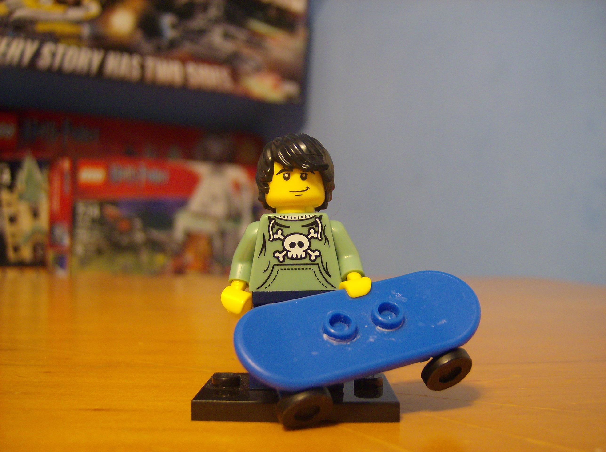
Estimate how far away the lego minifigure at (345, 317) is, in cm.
10.6
